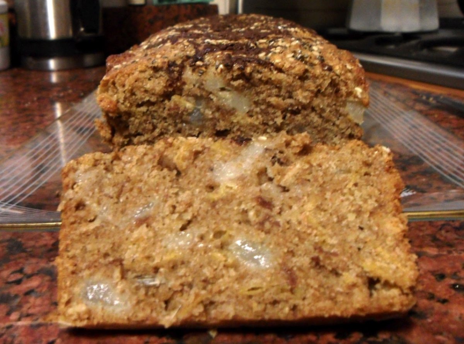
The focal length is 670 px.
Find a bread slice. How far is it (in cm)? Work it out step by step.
Pixel: (231, 233)
Edge pixels: (62, 239), (404, 231)
Span in pixels = √((404 − 62)² + (239 − 231)²) = 342 px
True span ≈ 10.0 cm
Distance from the camera = focal length × true span / span in pixels = 670 × 10.0 / 342 = 19.6 cm
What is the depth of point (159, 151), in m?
0.22
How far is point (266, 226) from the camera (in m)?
0.20
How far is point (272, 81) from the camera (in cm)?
23.7
